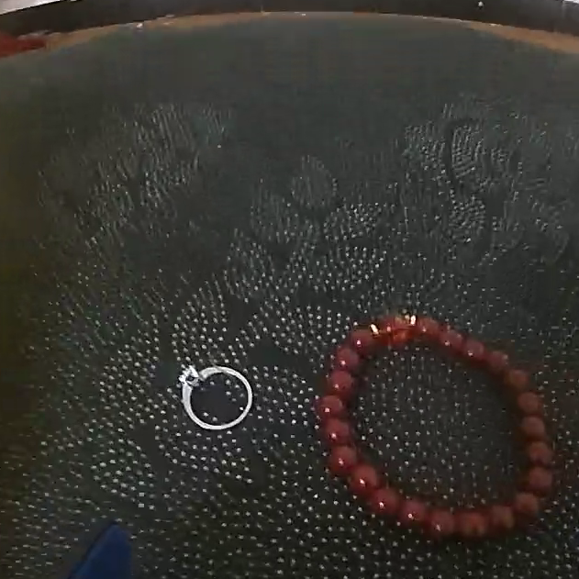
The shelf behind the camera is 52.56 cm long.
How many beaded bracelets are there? There is one beaded bracelet.
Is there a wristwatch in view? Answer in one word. No
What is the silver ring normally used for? Wearing on a finger
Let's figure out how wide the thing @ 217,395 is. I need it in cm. 2.1 cm.
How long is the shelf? 52.56 cm
